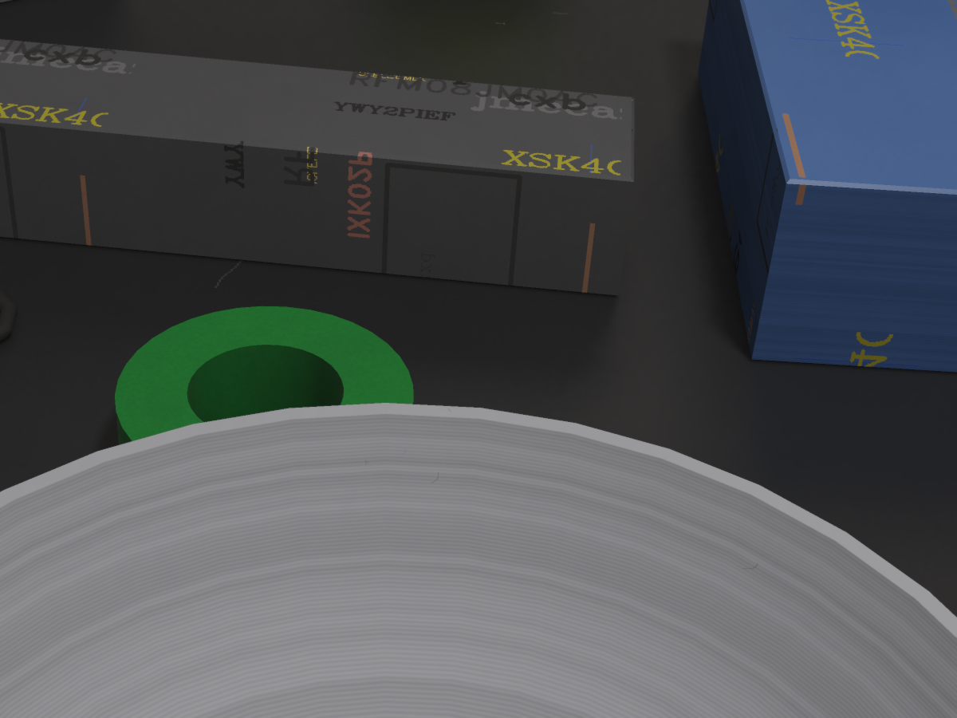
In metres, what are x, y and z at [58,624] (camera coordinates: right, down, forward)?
(-0.066, 0.042, 0.262)

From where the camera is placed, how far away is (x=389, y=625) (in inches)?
11.11

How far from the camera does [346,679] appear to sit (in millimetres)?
280

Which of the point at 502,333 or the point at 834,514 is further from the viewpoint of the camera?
the point at 502,333

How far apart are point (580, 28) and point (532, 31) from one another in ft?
0.05

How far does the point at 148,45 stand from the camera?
19.88 inches

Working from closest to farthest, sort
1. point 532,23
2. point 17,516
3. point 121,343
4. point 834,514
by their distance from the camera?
1. point 17,516
2. point 834,514
3. point 121,343
4. point 532,23

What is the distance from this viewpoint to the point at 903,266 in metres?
0.37

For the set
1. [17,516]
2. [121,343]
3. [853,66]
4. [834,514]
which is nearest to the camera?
[17,516]

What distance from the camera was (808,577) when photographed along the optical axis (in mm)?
263

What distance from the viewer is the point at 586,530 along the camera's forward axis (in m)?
0.28

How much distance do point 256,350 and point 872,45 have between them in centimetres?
18.0

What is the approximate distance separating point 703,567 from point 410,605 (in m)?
0.05

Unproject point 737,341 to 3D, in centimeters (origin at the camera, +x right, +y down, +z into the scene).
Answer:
(6.2, -0.4, 39.8)

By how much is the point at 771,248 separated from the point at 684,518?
118 mm

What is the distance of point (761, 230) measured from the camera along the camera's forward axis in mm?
389

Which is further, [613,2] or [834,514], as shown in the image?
[613,2]

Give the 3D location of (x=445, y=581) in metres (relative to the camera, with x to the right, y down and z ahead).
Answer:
(-0.006, 0.038, 0.283)

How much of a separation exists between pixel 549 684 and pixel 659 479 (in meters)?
0.04

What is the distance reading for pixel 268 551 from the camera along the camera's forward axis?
278 mm

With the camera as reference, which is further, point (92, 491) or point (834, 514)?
point (834, 514)

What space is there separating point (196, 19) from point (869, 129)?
0.766 feet

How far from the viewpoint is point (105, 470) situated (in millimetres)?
265
